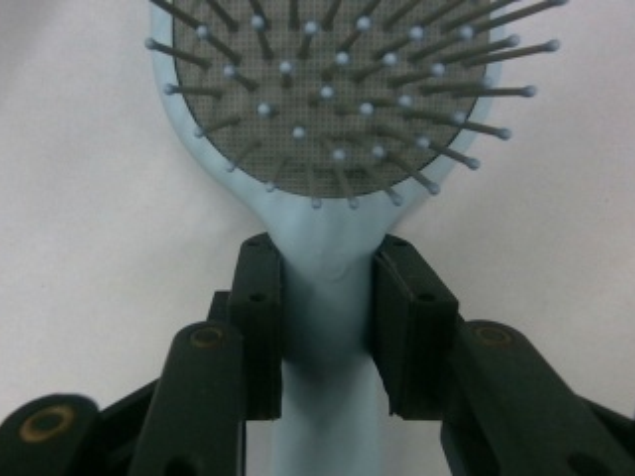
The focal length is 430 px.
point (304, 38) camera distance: 7.6 centimeters.
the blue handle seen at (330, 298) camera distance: 8.9 centimeters.
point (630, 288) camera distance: 11.9 centimeters.
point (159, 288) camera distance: 11.5 centimeters.
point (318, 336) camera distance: 8.9 centimeters.
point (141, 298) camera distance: 11.5 centimeters.
